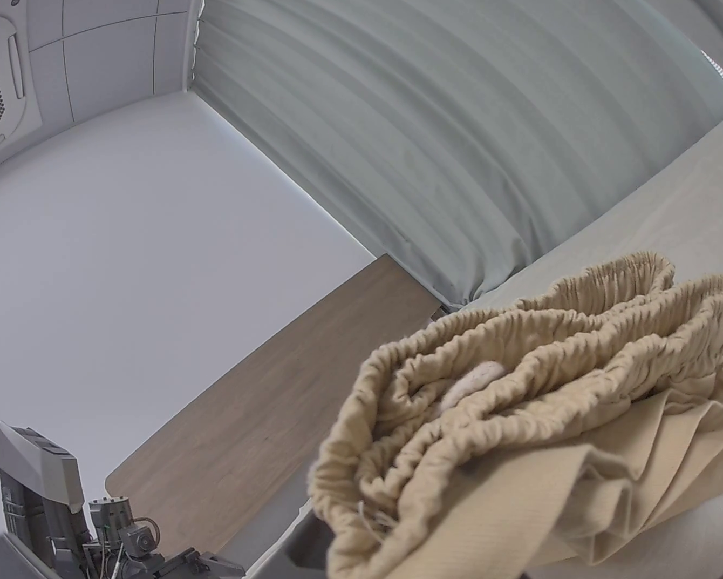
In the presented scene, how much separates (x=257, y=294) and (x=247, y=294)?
0.125 feet

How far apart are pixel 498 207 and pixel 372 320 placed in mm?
686

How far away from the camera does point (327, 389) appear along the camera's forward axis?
968 mm

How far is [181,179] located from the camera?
1.329m

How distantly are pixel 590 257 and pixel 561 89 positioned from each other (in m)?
0.547

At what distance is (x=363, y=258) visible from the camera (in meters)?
1.452

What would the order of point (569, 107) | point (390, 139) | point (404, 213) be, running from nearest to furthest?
point (569, 107), point (390, 139), point (404, 213)

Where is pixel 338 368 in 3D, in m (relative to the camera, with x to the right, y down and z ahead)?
(-0.091, 0.293, 1.028)

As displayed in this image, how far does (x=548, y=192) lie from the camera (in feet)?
2.744

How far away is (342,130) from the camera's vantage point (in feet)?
4.049

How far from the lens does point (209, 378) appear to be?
2.966 feet

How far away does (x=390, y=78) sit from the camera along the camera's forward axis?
968 millimetres

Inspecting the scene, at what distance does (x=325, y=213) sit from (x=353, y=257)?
12.50 inches

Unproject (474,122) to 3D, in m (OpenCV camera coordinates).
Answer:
(0.389, -0.603, 0.878)

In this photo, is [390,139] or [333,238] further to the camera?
[333,238]

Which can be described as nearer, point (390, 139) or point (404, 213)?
point (390, 139)

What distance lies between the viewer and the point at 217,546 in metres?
0.570

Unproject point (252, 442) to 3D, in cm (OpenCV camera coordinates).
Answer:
(-35.7, 47.6, 79.1)

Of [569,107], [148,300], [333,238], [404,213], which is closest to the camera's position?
[569,107]

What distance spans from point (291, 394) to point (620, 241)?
41.61 inches

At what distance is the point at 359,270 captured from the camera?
4.609 feet

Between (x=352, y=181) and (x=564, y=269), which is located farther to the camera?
(x=352, y=181)

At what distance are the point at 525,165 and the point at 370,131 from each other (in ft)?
2.181
